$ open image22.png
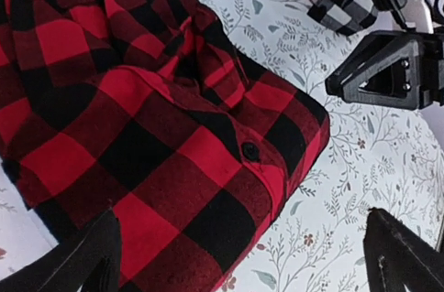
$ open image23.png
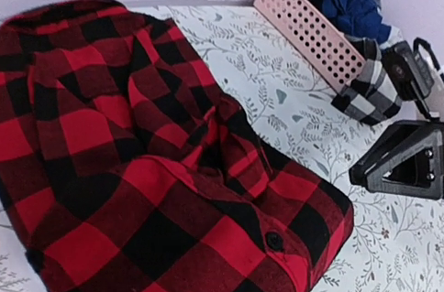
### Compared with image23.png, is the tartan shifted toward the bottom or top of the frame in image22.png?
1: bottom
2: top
2

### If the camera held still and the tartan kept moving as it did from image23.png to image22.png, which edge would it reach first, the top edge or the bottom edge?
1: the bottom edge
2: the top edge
2

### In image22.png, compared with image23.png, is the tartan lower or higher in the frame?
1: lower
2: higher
2

